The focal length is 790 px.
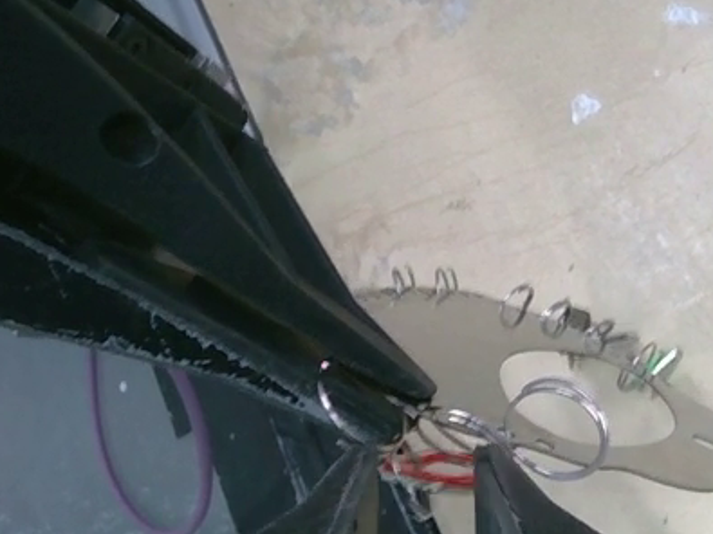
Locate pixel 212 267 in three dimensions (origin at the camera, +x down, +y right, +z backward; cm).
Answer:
(0.0, -2.5, -14.2)

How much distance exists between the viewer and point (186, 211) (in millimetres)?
139

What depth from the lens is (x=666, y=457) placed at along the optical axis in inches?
7.25

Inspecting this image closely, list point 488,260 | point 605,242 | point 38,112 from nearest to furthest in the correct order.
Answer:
point 38,112, point 605,242, point 488,260

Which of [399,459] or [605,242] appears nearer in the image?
[399,459]

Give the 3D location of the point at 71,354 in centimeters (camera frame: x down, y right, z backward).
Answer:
(6.0, -19.3, -55.4)

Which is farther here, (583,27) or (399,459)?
(583,27)

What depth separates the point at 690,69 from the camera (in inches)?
15.57

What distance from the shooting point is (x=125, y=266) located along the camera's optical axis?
0.14m

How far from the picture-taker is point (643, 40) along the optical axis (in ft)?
1.35

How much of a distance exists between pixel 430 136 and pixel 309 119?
0.09 m

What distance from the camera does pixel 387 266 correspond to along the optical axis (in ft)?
1.50

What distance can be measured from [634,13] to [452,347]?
307mm

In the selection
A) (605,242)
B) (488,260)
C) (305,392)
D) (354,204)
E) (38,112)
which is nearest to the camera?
(38,112)

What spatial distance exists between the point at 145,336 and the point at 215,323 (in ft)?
0.04

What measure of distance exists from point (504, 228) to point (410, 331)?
248 mm

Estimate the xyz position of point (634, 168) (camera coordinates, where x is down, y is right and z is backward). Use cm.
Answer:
(-5.1, 14.5, -39.8)

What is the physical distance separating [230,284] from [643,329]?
0.29 meters

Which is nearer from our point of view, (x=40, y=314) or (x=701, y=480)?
(x=40, y=314)

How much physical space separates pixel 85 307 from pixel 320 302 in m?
0.04

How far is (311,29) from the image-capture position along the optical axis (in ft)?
1.73

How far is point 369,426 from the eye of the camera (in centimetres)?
15.7

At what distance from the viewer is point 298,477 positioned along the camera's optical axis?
448 mm
